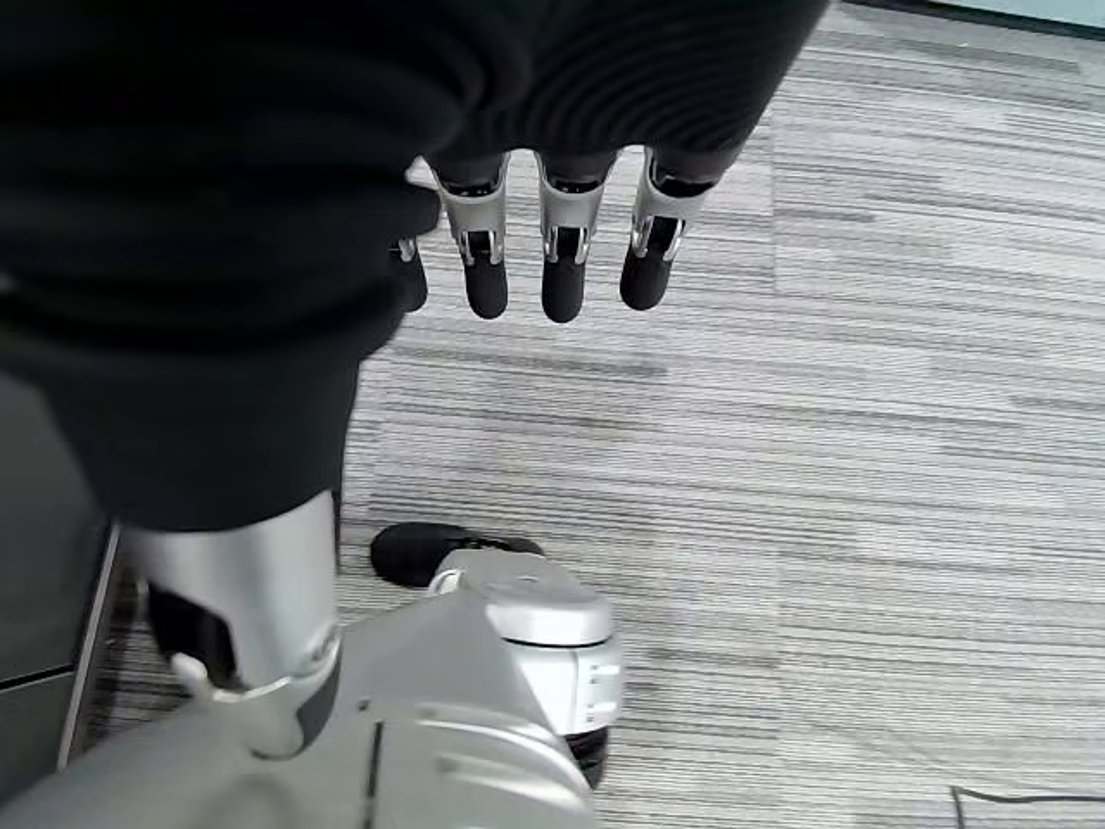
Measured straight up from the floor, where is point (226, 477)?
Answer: Approximately 21.2 inches
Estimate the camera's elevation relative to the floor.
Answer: Approximately 23.6 inches
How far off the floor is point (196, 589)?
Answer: Approximately 20.9 inches
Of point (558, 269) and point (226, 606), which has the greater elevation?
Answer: Point (226, 606)
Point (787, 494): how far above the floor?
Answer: Approximately 0.0 inches
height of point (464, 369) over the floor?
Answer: Approximately 0.0 inches
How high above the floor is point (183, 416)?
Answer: Approximately 21.5 inches
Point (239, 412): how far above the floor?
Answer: Approximately 21.4 inches
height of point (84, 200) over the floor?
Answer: Approximately 22.1 inches
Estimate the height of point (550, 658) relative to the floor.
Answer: Approximately 12.6 inches
